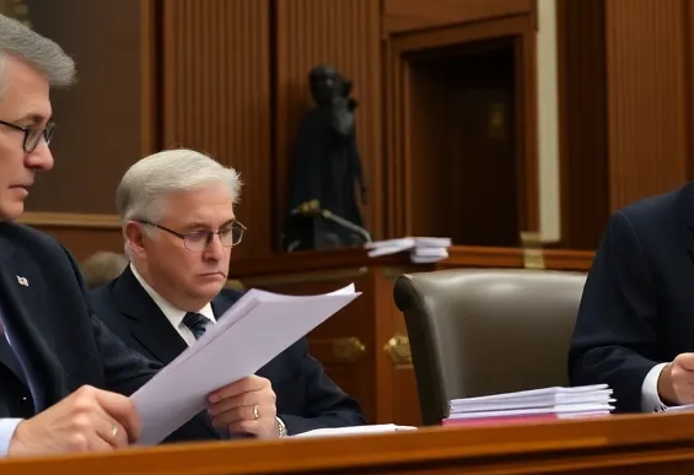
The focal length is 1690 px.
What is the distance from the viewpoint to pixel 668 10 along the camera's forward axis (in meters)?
9.32

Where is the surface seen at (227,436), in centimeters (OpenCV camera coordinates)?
(-19, 32, 271)

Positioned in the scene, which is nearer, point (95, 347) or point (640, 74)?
point (95, 347)

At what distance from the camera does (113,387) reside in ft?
9.30

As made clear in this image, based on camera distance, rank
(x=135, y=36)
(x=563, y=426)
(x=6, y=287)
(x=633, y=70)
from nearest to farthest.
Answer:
(x=563, y=426), (x=6, y=287), (x=135, y=36), (x=633, y=70)

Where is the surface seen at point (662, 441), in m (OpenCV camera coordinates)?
(0.26, 0.17, 1.39)

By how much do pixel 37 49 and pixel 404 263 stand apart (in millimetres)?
3810

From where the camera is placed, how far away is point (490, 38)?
27.4 ft

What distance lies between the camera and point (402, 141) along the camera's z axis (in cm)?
848

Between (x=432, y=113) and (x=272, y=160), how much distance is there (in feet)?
3.51

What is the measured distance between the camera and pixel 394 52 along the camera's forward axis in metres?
8.48

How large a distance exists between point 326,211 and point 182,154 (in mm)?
3967

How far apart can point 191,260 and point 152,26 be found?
175 inches

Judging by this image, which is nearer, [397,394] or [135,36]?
[397,394]

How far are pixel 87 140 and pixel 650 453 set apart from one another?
617 centimetres

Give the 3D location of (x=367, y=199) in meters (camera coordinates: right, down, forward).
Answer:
(0.10, -0.19, 8.34)

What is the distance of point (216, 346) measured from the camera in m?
1.79

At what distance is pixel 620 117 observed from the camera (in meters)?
8.88

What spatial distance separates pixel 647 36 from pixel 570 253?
257 centimetres

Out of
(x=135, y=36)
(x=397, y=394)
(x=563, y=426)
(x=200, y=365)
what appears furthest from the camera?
(x=135, y=36)

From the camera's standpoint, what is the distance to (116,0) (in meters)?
7.56

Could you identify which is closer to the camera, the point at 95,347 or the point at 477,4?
the point at 95,347

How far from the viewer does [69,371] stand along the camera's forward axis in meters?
2.65
